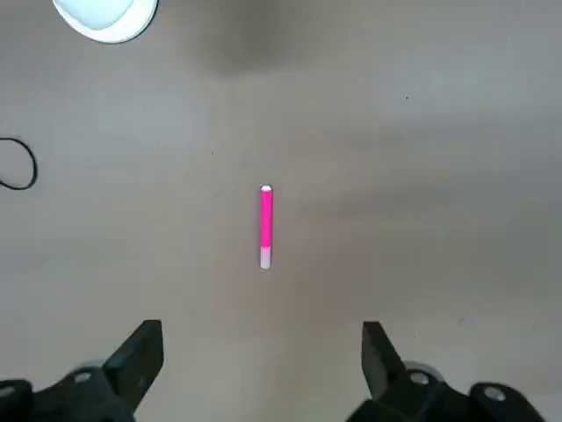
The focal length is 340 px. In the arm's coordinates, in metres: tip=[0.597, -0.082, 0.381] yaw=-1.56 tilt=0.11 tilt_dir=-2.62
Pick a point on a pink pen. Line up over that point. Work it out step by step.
Pink pen: pixel (266, 227)
Going straight down, the gripper lands at: (267, 194)
Error right in the image ≈ -0.004 m
Error up in the image ≈ -0.053 m
Image right, in the arm's axes = (cos(yaw), sin(yaw)) = (cos(-1.56), sin(-1.56)) = (0.011, -1.000)
Image up, in the arm's axes = (-sin(yaw), cos(yaw)) = (1.000, 0.011)
Move = error right * image right + error up * image up = -0.004 * (0.011, -1.000) + (-0.053) * (1.000, 0.011) = (-0.053, 0.003) m
Goal = tip + move = (0.597, -0.082) + (-0.053, 0.003) = (0.544, -0.079) m
Distance to move = sqrt((-0.053)^2 + 0.003^2) = 0.053 m
Lined up before moving (within 0.02 m)? 0.053 >= 0.02, so no
